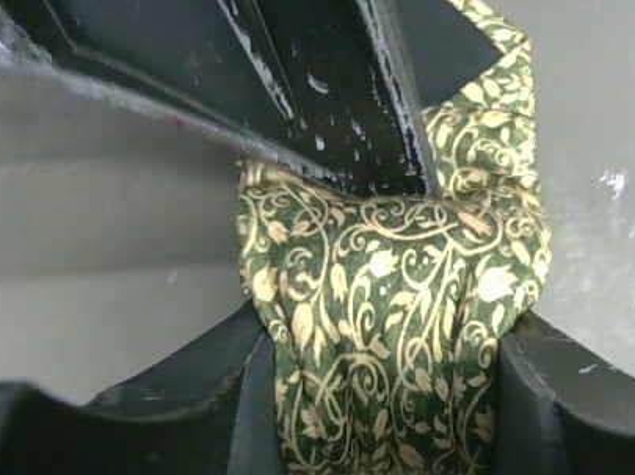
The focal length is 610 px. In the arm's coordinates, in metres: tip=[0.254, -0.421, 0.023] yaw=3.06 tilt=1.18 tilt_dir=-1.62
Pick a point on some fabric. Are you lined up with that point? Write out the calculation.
Fabric: at (386, 298)
Where the gripper would land if it went straight down: (389, 280)
Offset right in the picture: about 0.004 m
Offset up in the picture: about -0.012 m
Picture right, in the arm's axes = (cos(yaw), sin(yaw)) = (cos(3.06), sin(3.06)) = (-0.997, 0.082)
Picture up, in the arm's axes = (-sin(yaw), cos(yaw)) = (-0.082, -0.997)
Move = offset right * picture right + offset up * picture up = 0.004 * (-0.997, 0.082) + (-0.012) * (-0.082, -0.997) = (-0.003, 0.012) m
New position = tip + move = (0.254, -0.421) + (-0.003, 0.012) = (0.251, -0.409) m
Distance to move = sqrt((-0.003)^2 + 0.012^2) = 0.012 m
Lined up (within 0.02 m)? 0.012 < 0.02, so yes
